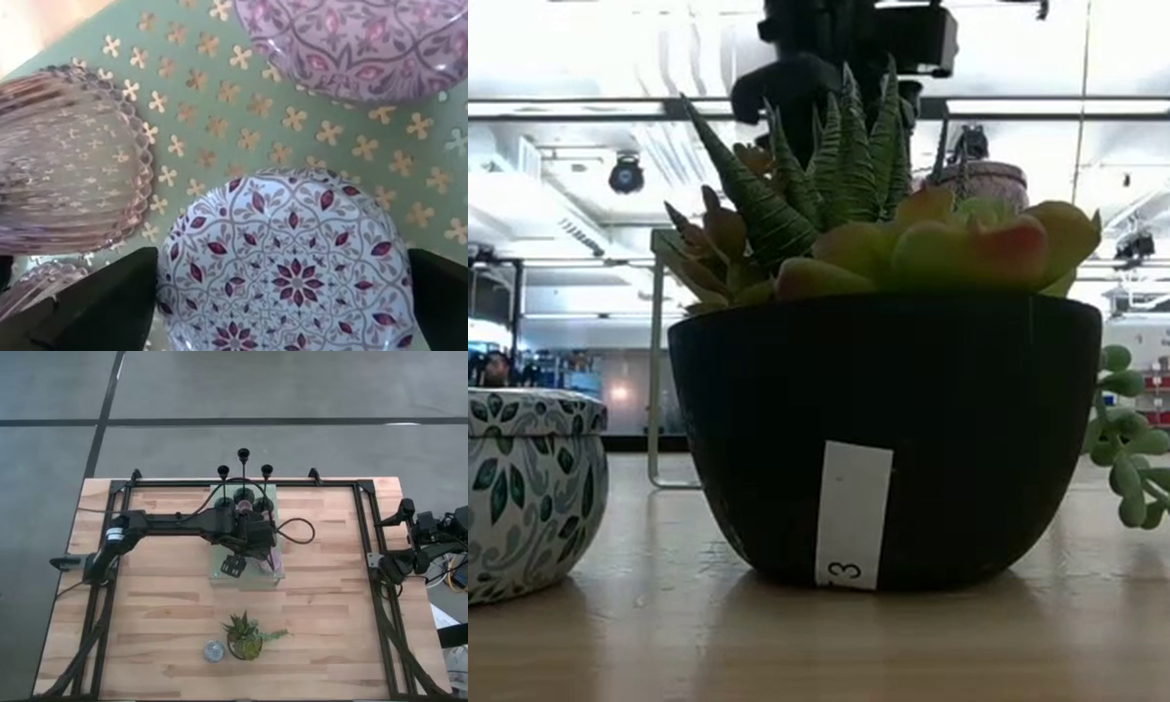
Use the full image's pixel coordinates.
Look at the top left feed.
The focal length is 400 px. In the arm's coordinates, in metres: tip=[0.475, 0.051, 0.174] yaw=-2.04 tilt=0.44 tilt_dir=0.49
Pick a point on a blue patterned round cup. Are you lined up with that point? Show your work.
Blue patterned round cup: at (289, 282)
Spot straight below the gripper: (284, 265)
Offset right in the picture: about 0.008 m
Offset up in the picture: about 0.003 m
Picture right, in the arm's axes = (cos(yaw), sin(yaw)) = (cos(-2.04), sin(-2.04)) = (-0.452, -0.892)
Picture up, in the arm's axes = (-sin(yaw), cos(yaw)) = (0.892, -0.452)
Move = offset right * picture right + offset up * picture up = 0.008 * (-0.452, -0.892) + 0.003 * (0.892, -0.452) = (-0.001, -0.008) m
Target = tip + move = (0.475, 0.051) + (-0.001, -0.008) = (0.474, 0.043) m
Distance to move = sqrt((-0.001)^2 + (-0.008)^2) = 0.008 m
Lined up (within 0.02 m)? 0.008 < 0.02, so yes
